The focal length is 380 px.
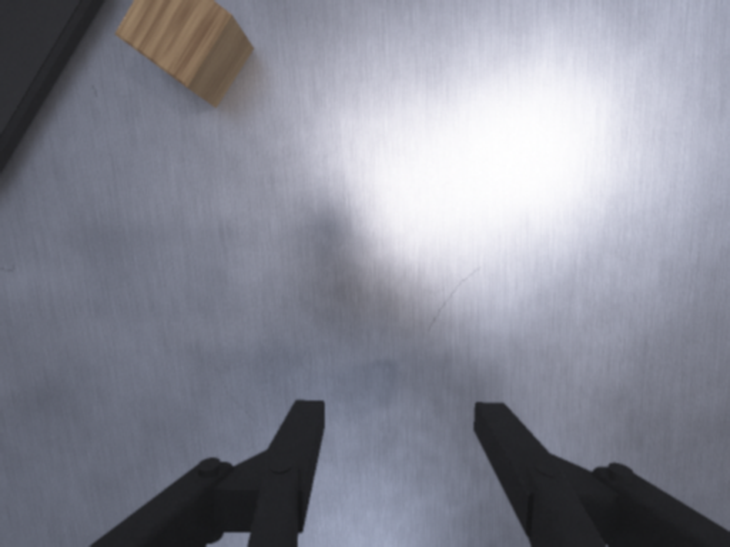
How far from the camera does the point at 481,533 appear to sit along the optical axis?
0.19 meters

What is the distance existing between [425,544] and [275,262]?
0.524ft

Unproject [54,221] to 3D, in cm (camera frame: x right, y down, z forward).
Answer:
(-13.4, -2.2, 16.4)

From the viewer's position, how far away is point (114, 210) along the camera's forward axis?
16.4 centimetres

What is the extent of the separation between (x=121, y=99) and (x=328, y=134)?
0.281 feet

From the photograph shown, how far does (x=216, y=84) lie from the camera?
14.5 cm

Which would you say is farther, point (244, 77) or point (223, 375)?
point (223, 375)

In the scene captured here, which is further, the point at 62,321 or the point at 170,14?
the point at 62,321

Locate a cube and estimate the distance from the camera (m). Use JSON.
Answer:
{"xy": [188, 43], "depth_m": 0.127}

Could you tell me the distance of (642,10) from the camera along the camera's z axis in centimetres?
15.3

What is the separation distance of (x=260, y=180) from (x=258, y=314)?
0.06m

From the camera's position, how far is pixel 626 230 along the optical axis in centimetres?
16.7

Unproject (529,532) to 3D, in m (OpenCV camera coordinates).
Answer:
(0.033, 0.053, 0.077)

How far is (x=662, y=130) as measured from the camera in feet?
0.53

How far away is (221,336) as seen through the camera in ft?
0.57

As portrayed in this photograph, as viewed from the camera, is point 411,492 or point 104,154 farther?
point 411,492

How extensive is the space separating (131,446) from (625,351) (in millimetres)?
236

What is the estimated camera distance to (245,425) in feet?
0.59
